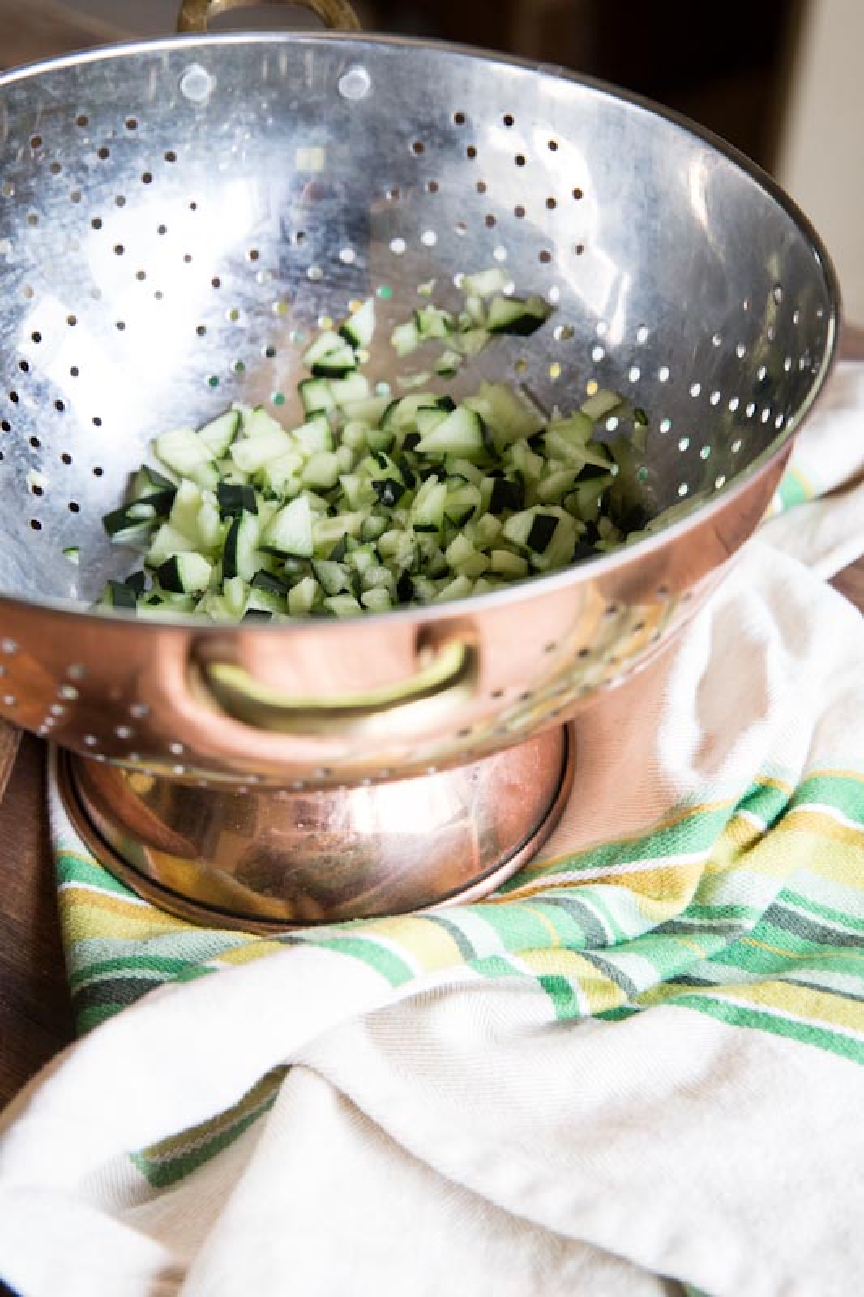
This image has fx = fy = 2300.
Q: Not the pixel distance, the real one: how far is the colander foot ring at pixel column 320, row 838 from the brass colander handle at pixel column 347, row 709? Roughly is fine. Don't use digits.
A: Eleven centimetres.
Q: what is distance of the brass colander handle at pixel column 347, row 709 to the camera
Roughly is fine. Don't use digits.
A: Fifty-five centimetres.
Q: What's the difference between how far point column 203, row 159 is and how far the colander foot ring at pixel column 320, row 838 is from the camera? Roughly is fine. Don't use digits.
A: Eleven centimetres.
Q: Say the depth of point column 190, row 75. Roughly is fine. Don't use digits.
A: Seventy-five centimetres.
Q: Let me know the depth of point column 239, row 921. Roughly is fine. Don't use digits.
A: Sixty-six centimetres.
